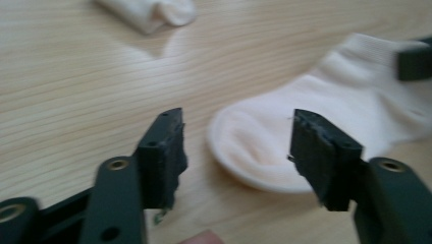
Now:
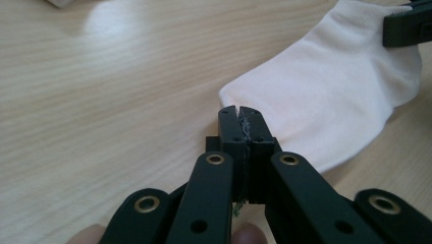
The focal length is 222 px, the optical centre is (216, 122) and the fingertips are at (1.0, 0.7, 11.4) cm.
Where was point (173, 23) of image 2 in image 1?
[240, 47]
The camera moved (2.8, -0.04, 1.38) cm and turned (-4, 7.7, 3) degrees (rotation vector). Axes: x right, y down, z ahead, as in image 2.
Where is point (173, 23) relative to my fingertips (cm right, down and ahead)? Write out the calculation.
In image 1: (240, 47)
Lens distortion: small
With the camera's turn undone = (240, 47) rotated by (4, -7.7, -3) degrees = (206, 29)
Parallax in x = 206 - 173 = 33 px
Pixels from centre = 206 - 216 = -10 px
Depth = (focal length * move right - pixels from centre * move ahead) / parallax = (222 * 2.8 - (-10) * 1.38) / 33 = (621.6 - (-13.8)) / 33 = 635.4 / 33 = 19.3 cm
Right of the camera = (x - centre x) * depth / focal length = (173 - 216) * 19.3 / 222 = -3.7 cm
Down from the camera = (y - centre y) * depth / focal length = (23 - 122) * 19.3 / 222 = -8.6 cm
Offset = (right, down, depth) - fingertips = (-3.7, -8.6, 19.3) - (1.0, 0.7, 11.4) = (-4.7, -9.3, 7.9) cm
Would closing now pinch that exact spot? no
